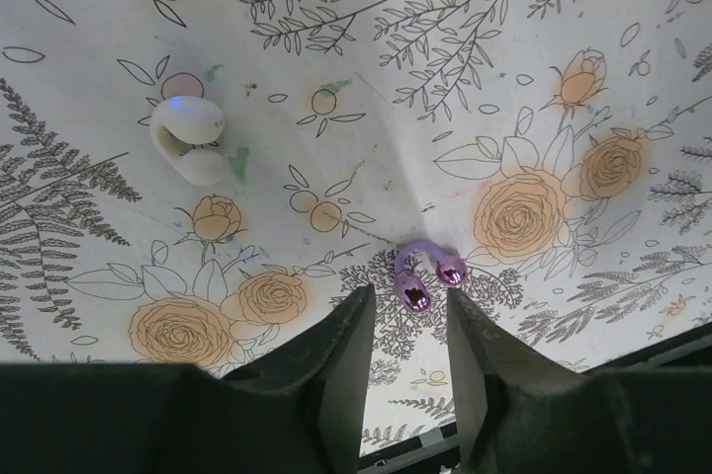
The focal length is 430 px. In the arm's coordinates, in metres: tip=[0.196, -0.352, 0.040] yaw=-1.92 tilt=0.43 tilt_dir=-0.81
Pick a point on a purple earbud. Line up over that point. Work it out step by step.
Purple earbud: pixel (411, 291)
Going straight down, the gripper lands at: (397, 259)
Gap right in the picture: about 0.003 m
Gap up in the picture: about -0.009 m
Picture right, in the arm's axes = (cos(yaw), sin(yaw)) = (cos(-1.92), sin(-1.92)) = (-0.342, -0.940)
Picture up, in the arm's axes = (-sin(yaw), cos(yaw)) = (0.940, -0.342)
Move = gap right * picture right + gap up * picture up = 0.003 * (-0.342, -0.940) + (-0.009) * (0.940, -0.342) = (-0.009, 0.000) m
Target = tip + move = (0.196, -0.352) + (-0.009, 0.000) = (0.187, -0.352) m
Length of the move = sqrt((-0.009)^2 + 0.000^2) = 0.009 m
Lined up before moving (within 0.02 m)? 0.009 < 0.02, so yes
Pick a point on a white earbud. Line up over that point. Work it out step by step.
White earbud: pixel (187, 118)
Going straight down, the gripper lands at: (397, 259)
Gap right in the picture: about -0.063 m
Gap up in the picture: about 0.060 m
Picture right, in the arm's axes = (cos(yaw), sin(yaw)) = (cos(-1.92), sin(-1.92)) = (-0.342, -0.940)
Picture up, in the arm's axes = (-sin(yaw), cos(yaw)) = (0.940, -0.342)
Move = gap right * picture right + gap up * picture up = -0.063 * (-0.342, -0.940) + 0.060 * (0.940, -0.342) = (0.078, 0.039) m
Target = tip + move = (0.196, -0.352) + (0.078, 0.039) = (0.274, -0.313) m
Length of the move = sqrt(0.078^2 + 0.039^2) = 0.087 m
Lined up before moving (within 0.02 m)? 0.087 >= 0.02, so no
